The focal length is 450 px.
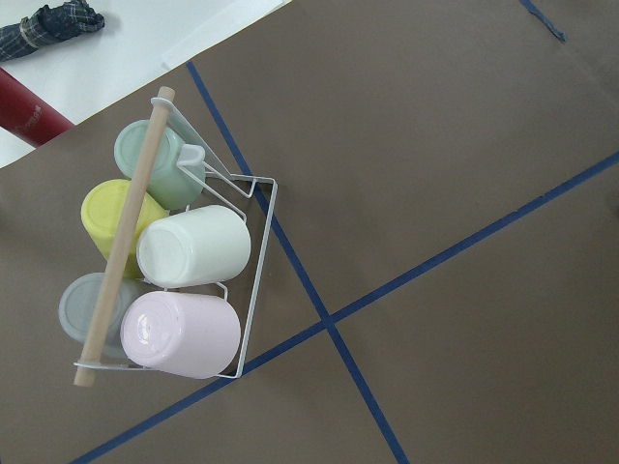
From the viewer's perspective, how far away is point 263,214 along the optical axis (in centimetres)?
53.5

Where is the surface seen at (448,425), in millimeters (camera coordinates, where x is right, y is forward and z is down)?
(136, 441, 188)

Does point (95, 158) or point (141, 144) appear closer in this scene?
point (141, 144)

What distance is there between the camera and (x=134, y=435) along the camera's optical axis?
19.30 inches

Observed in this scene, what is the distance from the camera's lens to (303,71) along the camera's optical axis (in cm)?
58.0

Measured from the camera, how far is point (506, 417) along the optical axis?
434 millimetres

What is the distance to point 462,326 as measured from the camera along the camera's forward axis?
46.3cm

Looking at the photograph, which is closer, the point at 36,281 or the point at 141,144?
the point at 141,144

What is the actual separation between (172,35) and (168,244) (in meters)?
0.541

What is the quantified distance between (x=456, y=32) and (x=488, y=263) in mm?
293

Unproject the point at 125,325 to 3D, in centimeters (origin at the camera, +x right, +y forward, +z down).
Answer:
(-14.5, 35.3, 7.1)

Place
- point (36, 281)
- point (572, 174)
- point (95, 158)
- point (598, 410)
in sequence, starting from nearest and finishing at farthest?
point (598, 410) → point (572, 174) → point (36, 281) → point (95, 158)

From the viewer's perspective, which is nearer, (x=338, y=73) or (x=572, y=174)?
(x=572, y=174)

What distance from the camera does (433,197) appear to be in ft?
1.657

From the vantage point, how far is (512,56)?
1.755 ft

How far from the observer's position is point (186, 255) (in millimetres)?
363

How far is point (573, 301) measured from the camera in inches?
17.79

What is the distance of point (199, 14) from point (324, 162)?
419mm

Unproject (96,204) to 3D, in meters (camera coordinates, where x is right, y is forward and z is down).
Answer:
(-0.183, 0.385, -0.026)

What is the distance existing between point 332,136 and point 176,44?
15.08 inches

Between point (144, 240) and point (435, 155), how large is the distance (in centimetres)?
33.1

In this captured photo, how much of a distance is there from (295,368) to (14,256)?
0.396 metres

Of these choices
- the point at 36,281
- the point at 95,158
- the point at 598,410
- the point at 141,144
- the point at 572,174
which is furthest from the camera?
the point at 95,158
